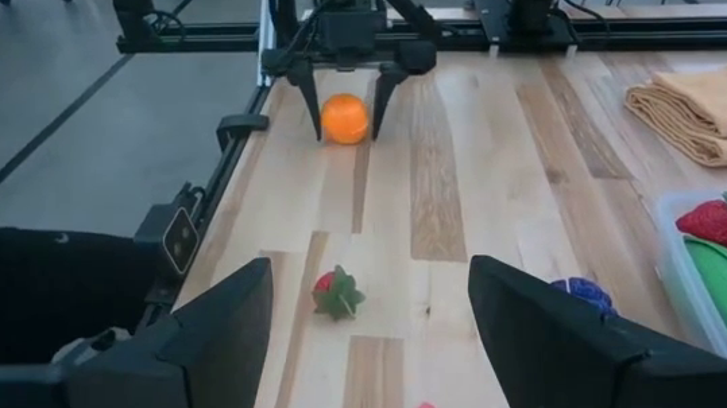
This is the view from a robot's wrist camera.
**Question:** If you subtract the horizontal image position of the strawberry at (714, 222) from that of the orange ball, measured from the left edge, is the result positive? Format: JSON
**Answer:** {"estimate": "no"}

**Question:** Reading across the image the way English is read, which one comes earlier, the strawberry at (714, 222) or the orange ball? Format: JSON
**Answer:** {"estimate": "the orange ball"}

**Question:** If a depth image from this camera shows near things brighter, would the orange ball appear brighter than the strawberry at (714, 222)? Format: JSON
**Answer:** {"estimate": "no"}

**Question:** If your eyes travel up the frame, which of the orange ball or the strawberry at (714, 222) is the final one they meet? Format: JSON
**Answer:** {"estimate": "the orange ball"}

